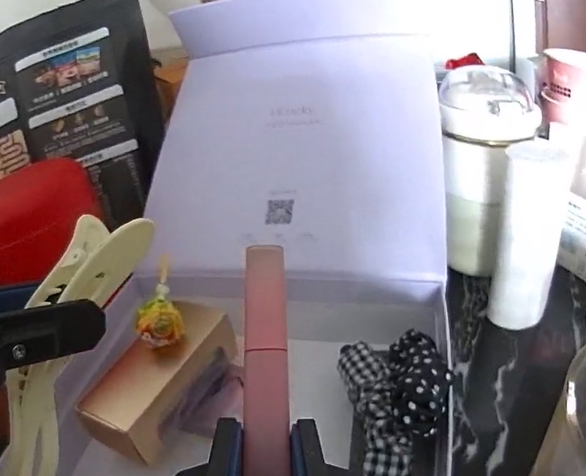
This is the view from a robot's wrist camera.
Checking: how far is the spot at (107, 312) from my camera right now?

11.2 inches

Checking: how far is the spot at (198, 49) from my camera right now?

15.5 inches

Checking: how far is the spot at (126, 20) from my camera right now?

12.7 inches

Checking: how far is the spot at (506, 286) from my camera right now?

11.4 inches

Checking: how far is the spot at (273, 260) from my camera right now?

6.0 inches

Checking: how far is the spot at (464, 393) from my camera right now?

10.1 inches

